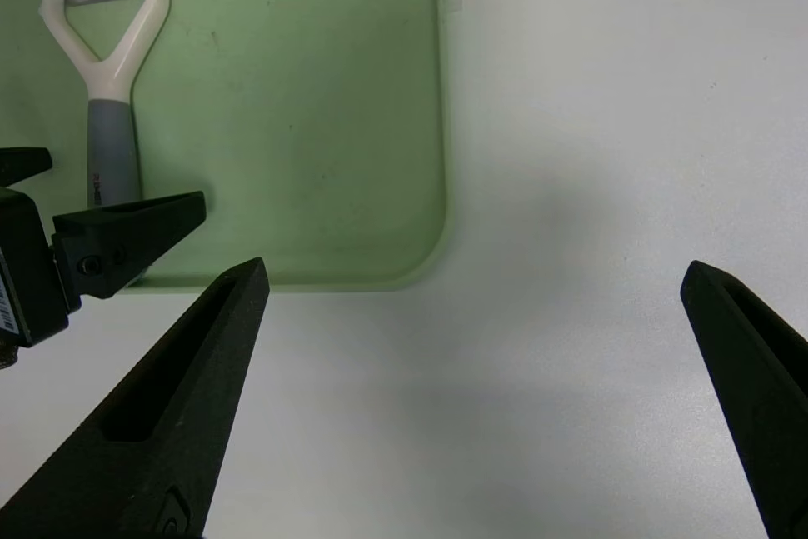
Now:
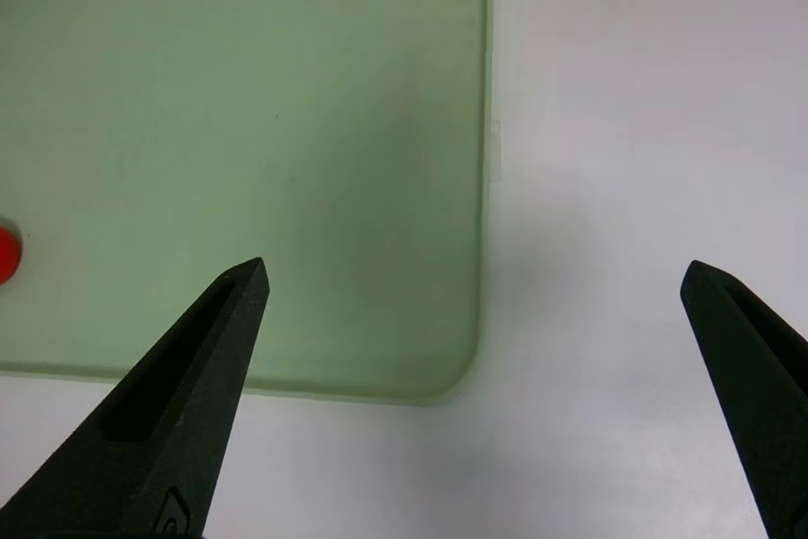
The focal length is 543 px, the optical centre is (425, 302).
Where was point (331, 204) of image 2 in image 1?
[264, 62]
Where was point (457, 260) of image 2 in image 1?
[417, 115]
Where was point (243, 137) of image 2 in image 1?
out of view
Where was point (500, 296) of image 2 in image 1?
[470, 155]
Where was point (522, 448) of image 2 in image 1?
[506, 328]
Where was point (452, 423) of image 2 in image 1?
[426, 307]
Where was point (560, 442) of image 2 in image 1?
[547, 318]
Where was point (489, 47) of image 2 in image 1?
out of view
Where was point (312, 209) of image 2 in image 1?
[242, 71]
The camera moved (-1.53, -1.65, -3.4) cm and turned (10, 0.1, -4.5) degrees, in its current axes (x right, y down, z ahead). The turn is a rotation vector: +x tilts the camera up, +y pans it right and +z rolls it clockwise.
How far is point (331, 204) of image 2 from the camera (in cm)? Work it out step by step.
Match in image 1: (264, 62)
Lens distortion: small
Without the rotation = (264, 62) rotated by (-10, -0.1, 4.5) degrees = (287, 157)
Disparity in y = 157 - 204 = -47 px
Pixels from centre = 157 - 302 = -145 px
Depth = (focal length × move down - pixels from centre × move ahead) / disparity = (543 × (-1.65) - (-145) × (-3.4)) / (-47) = (-895.95 - 493) / (-47) = -1388.95 / (-47) = 29.6 cm
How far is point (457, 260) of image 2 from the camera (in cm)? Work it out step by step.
Match in image 1: (417, 115)
Lens distortion: small
Without the rotation = (417, 115) rotated by (-10, -0.1, 4.5) degrees = (427, 216)
Disparity in y = 216 - 260 = -44 px
Pixels from centre = 216 - 302 = -86 px
Depth = (focal length × move down - pixels from centre × move ahead) / disparity = (543 × (-1.65) - (-86) × (-3.4)) / (-44) = (-895.95 - 292.4) / (-44) = -1188.35 / (-44) = 27.0 cm
